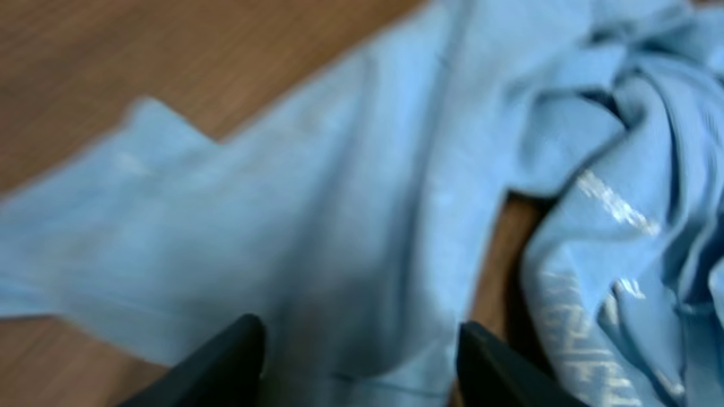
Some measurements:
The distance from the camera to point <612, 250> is 129 mm.
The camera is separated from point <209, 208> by 130 mm.
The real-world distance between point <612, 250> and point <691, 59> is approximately 96 mm.
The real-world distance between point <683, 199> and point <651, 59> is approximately 62 mm.
